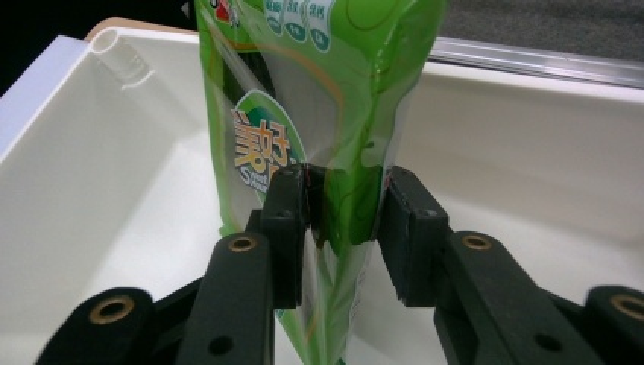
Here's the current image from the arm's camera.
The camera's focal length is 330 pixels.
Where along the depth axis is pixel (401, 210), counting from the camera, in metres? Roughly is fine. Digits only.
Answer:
0.08
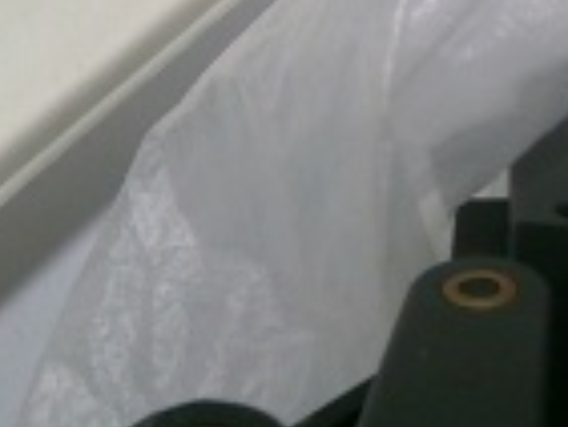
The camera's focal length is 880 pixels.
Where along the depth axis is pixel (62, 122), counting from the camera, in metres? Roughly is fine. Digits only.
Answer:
0.14
